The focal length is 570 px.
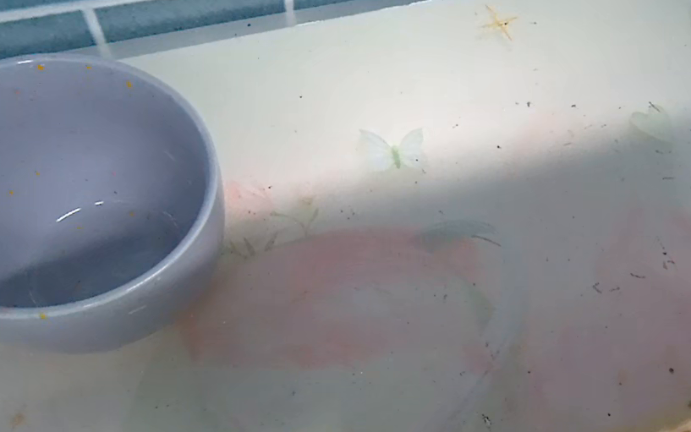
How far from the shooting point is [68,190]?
0.330 m

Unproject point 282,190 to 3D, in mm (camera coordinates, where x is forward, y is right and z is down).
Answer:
(357, -33, -11)

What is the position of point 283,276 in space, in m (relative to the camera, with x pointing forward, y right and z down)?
(0.326, -0.031, 0.033)

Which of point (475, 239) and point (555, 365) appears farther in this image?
point (475, 239)

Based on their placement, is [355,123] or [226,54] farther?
[226,54]

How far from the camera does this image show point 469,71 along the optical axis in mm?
415

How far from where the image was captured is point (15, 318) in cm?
23.0

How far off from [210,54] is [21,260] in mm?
163

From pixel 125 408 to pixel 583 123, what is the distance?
32.6cm

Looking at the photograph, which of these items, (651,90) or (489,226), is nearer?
(489,226)

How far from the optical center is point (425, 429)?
0.279 meters

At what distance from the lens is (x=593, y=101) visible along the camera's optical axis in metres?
0.405

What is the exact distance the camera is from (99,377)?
0.298m

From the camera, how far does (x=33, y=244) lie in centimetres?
32.3

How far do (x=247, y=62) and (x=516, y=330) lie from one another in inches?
9.35

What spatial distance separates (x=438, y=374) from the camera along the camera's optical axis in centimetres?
29.5

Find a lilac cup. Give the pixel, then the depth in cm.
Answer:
(41, 206), 32.6 cm

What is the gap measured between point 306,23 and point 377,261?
0.596ft
